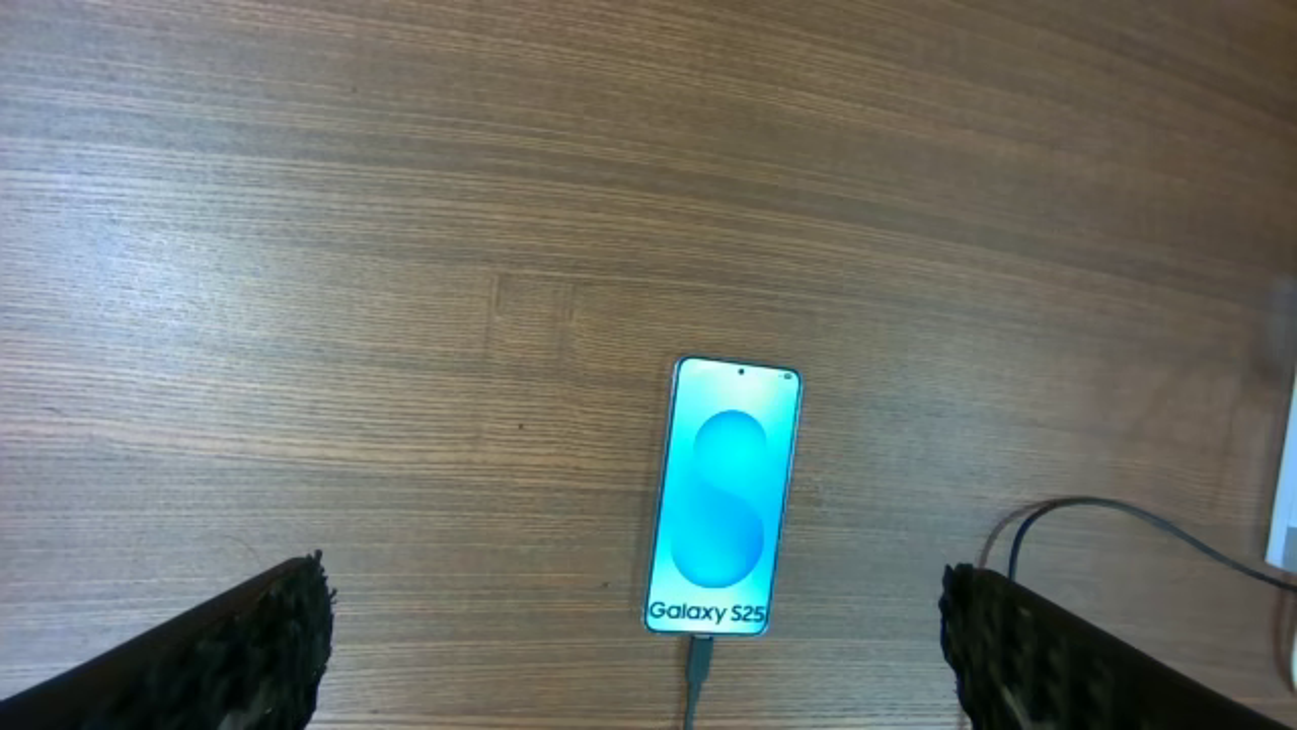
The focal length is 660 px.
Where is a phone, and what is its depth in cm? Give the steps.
Location: (736, 398)
Endpoints: (706, 633), (740, 364)
Span in the image = √((740 - 706)² + (633 - 364)²) = 271 px
True span ≈ 14.4 cm
Depth = focal length · true span / span in the image = 660 · 14.4 / 271 = 35.1 cm
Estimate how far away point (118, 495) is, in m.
0.289
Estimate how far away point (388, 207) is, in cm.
31.0
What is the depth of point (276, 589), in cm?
8.3
